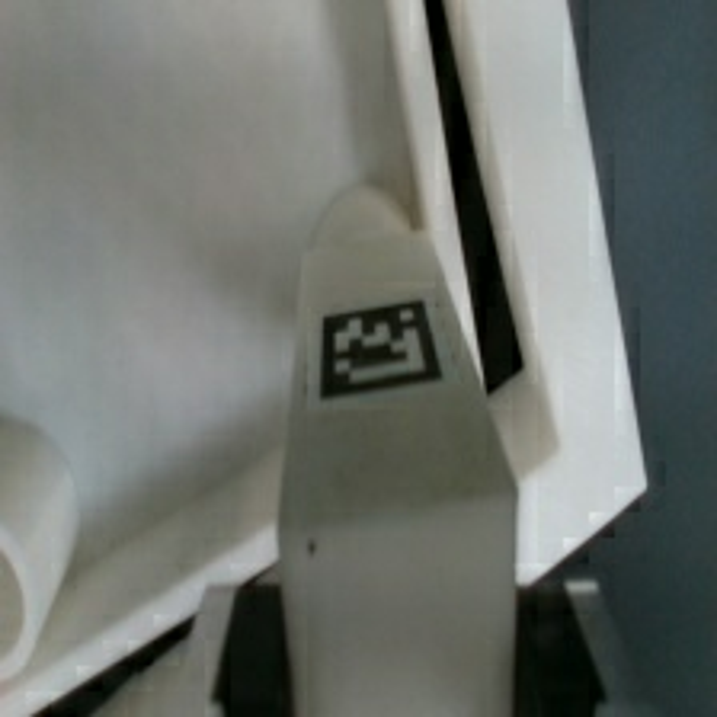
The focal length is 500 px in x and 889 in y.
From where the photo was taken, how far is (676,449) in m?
0.17

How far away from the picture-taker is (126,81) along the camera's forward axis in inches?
5.33

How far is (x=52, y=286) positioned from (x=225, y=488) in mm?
60

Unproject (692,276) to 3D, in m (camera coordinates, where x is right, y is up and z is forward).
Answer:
(0.103, 0.013, 0.158)

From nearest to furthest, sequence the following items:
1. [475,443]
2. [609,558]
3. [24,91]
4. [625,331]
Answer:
[475,443]
[24,91]
[625,331]
[609,558]

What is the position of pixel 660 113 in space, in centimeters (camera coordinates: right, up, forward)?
(8.6, 3.9, 14.6)

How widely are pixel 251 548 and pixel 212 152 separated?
6.4cm

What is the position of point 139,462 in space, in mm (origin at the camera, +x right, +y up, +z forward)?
(-71, -20, 161)

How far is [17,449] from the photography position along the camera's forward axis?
5.91 inches

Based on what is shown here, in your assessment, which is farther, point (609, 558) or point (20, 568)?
point (609, 558)

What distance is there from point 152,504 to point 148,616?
0.085 ft

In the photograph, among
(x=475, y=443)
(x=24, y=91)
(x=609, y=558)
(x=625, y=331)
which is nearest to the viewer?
(x=475, y=443)

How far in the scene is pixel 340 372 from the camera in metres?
0.08

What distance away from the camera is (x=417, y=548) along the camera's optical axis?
0.06 metres

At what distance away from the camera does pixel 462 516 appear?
0.208 feet

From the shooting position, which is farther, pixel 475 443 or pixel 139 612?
pixel 139 612

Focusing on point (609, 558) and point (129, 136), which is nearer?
point (129, 136)

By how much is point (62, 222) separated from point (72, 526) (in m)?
0.05

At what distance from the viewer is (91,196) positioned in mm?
142

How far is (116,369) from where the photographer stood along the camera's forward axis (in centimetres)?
15.4

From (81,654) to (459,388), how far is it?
0.13 metres

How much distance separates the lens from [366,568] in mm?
64

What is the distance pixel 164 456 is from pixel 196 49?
0.235ft
